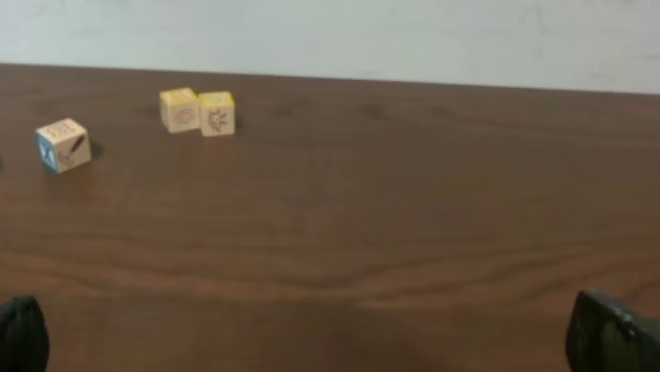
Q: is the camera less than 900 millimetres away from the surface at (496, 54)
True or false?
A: True
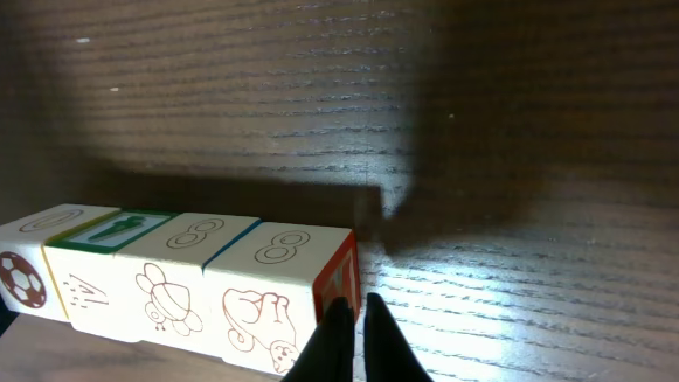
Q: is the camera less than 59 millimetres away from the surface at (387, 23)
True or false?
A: False
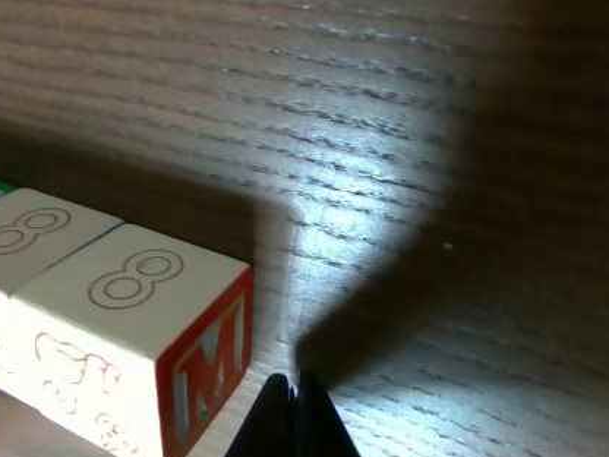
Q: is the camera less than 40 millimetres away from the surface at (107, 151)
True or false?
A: False
